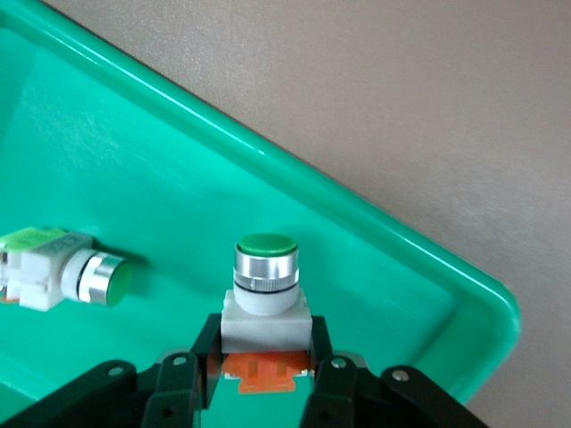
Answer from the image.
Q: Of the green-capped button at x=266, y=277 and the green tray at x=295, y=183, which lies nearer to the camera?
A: The green-capped button
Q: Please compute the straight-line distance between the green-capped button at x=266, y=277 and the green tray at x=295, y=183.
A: 53 millimetres
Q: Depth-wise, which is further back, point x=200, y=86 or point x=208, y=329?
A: Point x=200, y=86
